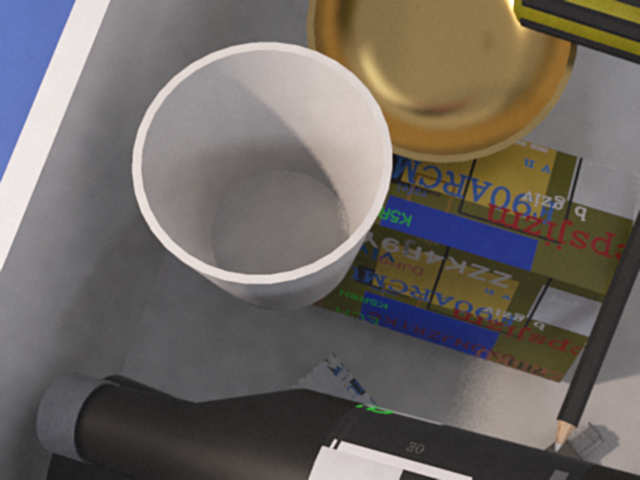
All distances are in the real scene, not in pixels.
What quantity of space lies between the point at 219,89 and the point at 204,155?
3.4 cm

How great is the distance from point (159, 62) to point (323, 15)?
75 mm

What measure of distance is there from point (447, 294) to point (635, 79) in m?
0.184

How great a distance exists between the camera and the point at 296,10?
0.631 m

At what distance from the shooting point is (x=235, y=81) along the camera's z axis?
1.411 feet

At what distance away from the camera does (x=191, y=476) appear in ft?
1.215

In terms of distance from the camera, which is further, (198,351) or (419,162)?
(198,351)

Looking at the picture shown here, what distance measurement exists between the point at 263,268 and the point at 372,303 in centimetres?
9.2

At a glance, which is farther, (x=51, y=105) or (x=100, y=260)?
(x=100, y=260)

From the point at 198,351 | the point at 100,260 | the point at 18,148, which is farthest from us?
the point at 198,351

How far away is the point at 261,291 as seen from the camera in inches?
16.14

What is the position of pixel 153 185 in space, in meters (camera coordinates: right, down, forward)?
(-0.059, -0.019, 0.415)

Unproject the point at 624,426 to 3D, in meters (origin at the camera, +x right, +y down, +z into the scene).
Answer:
(0.150, 0.092, 0.572)

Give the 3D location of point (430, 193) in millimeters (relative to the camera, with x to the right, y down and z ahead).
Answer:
(47, -20, 496)

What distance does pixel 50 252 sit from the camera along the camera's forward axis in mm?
417

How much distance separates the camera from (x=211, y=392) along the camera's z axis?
1.901 ft

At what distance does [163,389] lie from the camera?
1.903 ft

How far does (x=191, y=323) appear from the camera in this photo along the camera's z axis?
0.588 metres

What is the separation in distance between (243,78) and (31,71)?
0.238 m

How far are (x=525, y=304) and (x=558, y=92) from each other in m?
0.092

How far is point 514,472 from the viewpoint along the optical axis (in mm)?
328

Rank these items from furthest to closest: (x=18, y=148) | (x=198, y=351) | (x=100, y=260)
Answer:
(x=198, y=351) > (x=100, y=260) > (x=18, y=148)
